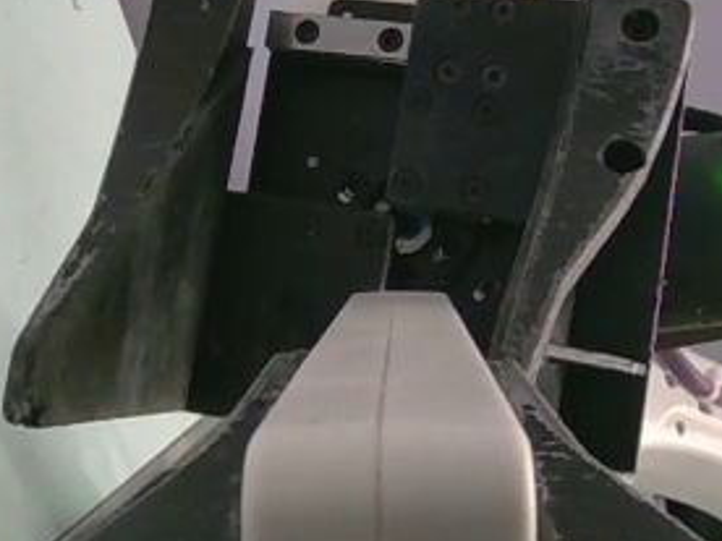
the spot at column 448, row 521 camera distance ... 0.07m
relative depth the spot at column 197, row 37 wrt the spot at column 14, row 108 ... -0.49m
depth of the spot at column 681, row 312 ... 0.31m
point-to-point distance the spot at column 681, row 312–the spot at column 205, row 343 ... 0.14m
